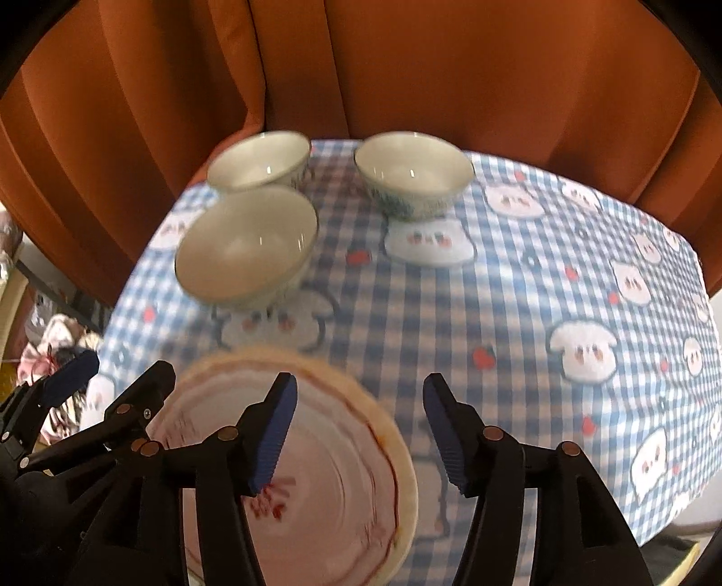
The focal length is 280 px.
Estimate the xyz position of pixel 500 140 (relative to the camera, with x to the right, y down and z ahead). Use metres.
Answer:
(0.229, -0.274, 0.346)

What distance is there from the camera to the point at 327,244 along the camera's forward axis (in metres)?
0.287

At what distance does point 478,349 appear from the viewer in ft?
0.754

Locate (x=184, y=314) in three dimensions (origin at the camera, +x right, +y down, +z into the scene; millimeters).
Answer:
(-184, 6, 252)

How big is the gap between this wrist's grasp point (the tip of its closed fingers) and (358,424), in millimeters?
41

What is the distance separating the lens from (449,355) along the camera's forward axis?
228 millimetres

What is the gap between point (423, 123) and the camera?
1.154 ft

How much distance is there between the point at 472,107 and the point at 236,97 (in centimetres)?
38.8

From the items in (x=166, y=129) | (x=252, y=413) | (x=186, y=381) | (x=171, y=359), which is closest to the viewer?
(x=252, y=413)

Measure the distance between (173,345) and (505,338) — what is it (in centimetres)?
32.6

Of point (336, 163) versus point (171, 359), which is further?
point (336, 163)

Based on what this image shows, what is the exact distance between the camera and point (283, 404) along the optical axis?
10.2 centimetres

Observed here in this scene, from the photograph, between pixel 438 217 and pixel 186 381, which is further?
pixel 438 217

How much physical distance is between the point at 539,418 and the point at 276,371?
224mm

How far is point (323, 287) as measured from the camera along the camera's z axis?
0.861 feet

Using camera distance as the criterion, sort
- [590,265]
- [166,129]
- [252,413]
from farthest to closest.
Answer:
1. [166,129]
2. [590,265]
3. [252,413]

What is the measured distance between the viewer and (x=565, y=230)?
1.000 ft

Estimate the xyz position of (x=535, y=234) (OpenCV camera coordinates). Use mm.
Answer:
(228, -96, 298)

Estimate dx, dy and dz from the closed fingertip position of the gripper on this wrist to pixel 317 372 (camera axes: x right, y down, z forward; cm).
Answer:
(-2.8, 0.4, 4.7)

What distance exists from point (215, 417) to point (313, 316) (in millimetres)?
123

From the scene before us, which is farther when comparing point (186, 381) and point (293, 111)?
point (293, 111)

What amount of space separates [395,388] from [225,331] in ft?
0.537

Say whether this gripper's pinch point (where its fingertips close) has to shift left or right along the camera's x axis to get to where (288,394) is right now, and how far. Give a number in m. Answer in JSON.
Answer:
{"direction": "left", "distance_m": 0.030}

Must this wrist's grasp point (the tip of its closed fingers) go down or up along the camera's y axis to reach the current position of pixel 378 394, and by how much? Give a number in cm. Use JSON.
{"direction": "down", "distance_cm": 3.2}

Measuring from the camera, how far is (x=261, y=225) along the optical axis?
24.0 cm

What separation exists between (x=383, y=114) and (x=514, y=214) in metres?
0.242

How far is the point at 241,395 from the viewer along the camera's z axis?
0.557 ft
